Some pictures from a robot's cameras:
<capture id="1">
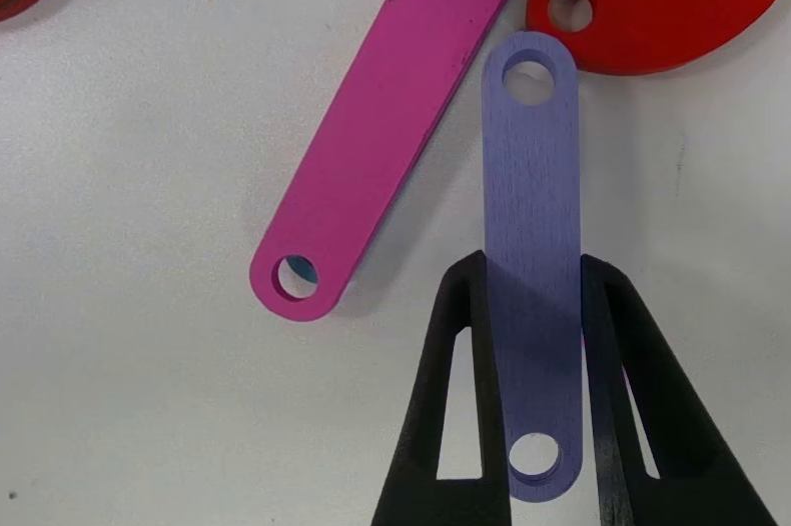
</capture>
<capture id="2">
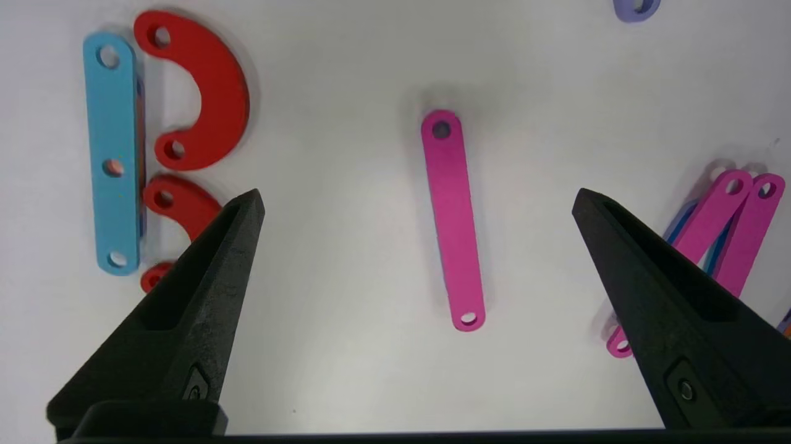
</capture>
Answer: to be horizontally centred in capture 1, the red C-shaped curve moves left.
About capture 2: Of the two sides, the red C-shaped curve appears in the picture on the left.
